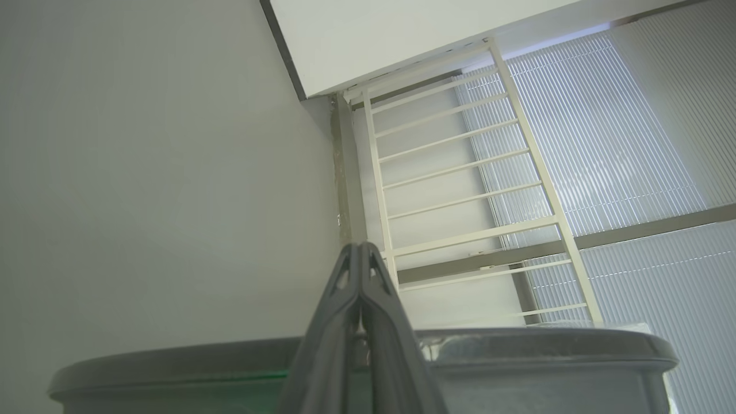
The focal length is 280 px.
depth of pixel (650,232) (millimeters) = 1115
